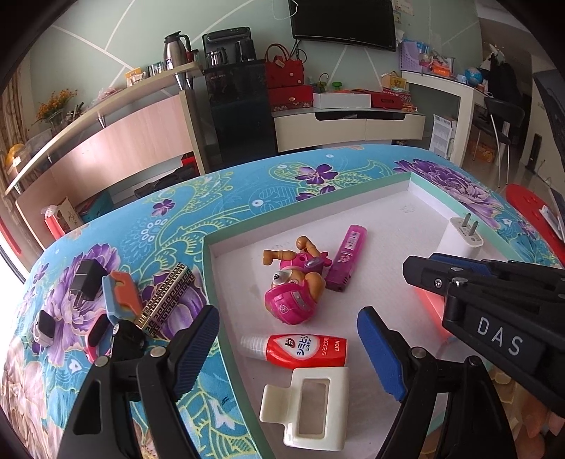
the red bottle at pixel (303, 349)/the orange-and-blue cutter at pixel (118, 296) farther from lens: The orange-and-blue cutter
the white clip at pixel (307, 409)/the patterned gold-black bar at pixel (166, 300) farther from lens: The patterned gold-black bar
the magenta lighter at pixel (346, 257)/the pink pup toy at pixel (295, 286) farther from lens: The magenta lighter
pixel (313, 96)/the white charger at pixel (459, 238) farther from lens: Pixel (313, 96)
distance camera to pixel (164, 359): 6.1 cm
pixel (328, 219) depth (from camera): 24.4 cm
